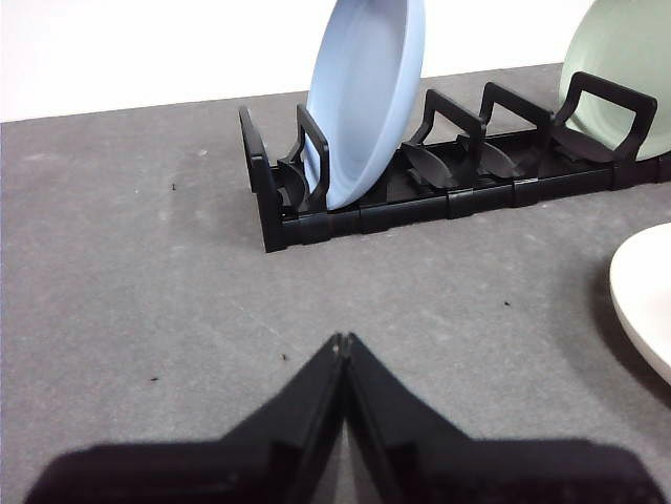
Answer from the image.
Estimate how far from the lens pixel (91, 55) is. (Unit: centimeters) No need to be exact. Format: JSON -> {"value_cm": 63}
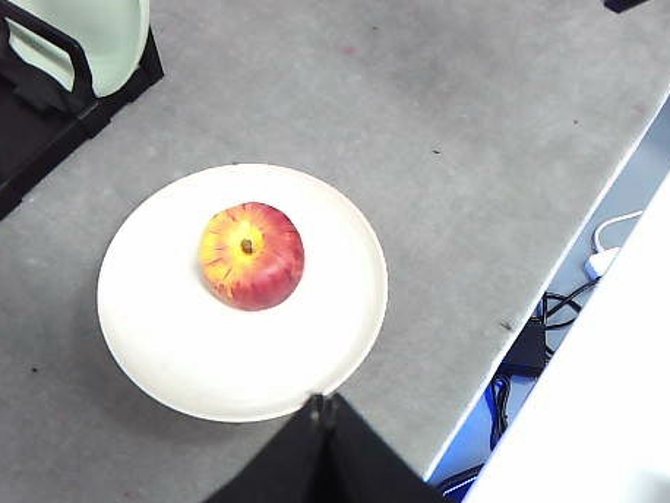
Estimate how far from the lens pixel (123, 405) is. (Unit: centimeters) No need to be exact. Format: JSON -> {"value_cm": 44}
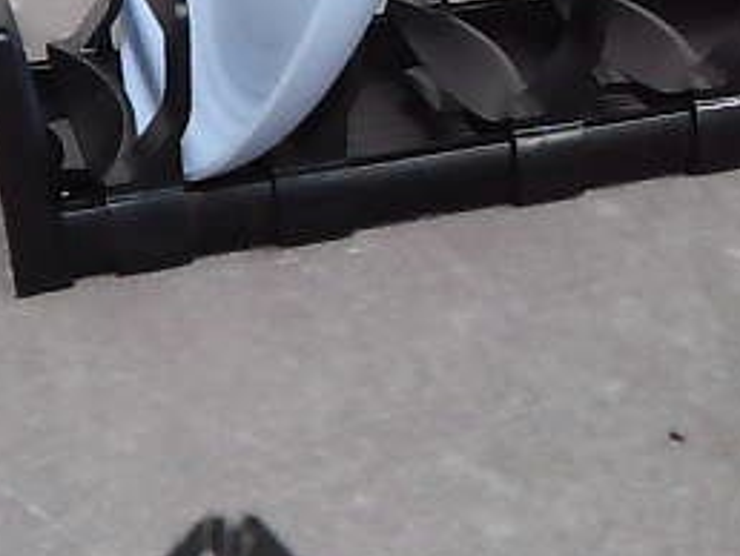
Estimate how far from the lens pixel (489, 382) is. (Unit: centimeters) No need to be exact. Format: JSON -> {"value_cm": 34}
